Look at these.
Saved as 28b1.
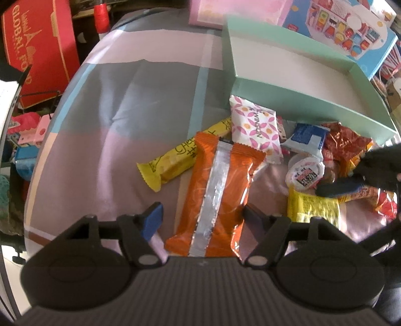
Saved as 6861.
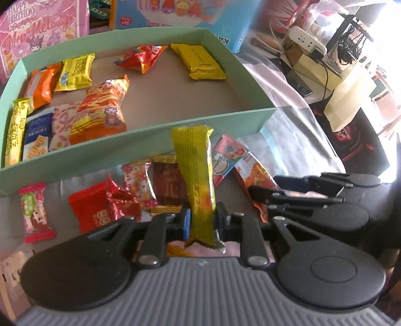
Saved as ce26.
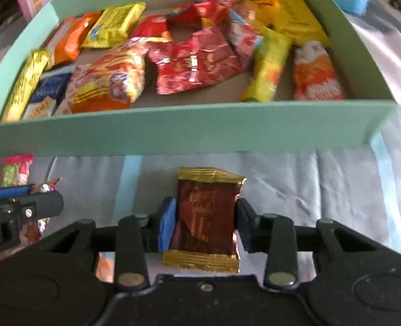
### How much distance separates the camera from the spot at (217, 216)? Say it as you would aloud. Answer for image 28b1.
fourteen centimetres

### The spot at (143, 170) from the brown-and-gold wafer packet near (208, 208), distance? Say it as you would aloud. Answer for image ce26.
eight centimetres

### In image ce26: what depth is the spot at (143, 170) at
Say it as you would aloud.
twenty centimetres

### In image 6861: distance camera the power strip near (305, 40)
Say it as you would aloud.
forty-eight centimetres

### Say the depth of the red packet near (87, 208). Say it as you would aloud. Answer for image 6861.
sixteen centimetres

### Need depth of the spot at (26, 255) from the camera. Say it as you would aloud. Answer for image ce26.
six centimetres

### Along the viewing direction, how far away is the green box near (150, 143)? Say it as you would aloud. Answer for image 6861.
nineteen centimetres

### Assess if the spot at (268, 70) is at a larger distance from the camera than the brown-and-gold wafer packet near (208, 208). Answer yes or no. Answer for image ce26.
yes

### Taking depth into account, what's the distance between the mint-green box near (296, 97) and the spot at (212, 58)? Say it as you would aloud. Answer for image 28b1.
seventeen centimetres

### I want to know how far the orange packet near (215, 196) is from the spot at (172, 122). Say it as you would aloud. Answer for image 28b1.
twelve centimetres

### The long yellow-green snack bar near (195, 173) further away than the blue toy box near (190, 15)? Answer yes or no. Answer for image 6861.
no

